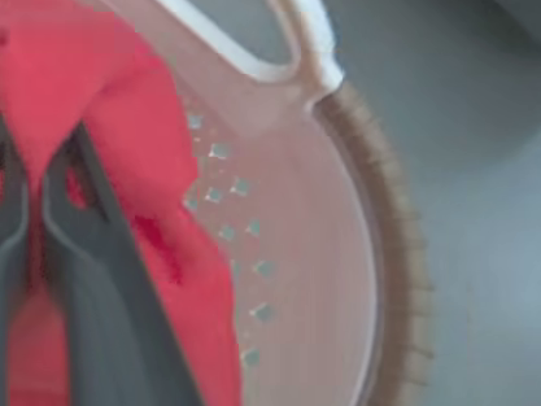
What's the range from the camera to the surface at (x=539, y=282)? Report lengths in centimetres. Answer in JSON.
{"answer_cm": 40.3}
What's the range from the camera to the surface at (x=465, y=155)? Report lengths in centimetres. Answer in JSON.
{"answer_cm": 39.6}
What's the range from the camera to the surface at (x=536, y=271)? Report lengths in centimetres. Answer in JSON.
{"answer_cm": 40.4}
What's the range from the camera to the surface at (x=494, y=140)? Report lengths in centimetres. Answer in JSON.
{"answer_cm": 40.8}
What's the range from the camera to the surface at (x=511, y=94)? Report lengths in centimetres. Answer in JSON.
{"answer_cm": 41.8}
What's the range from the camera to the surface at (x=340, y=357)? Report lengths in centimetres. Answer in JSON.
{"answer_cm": 17.2}
